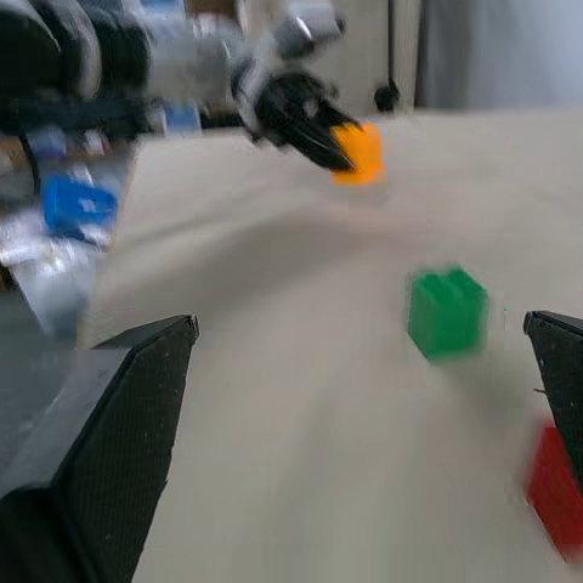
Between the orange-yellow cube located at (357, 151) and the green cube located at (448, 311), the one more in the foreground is the green cube.
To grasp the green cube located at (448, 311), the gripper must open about 5 centimeters.
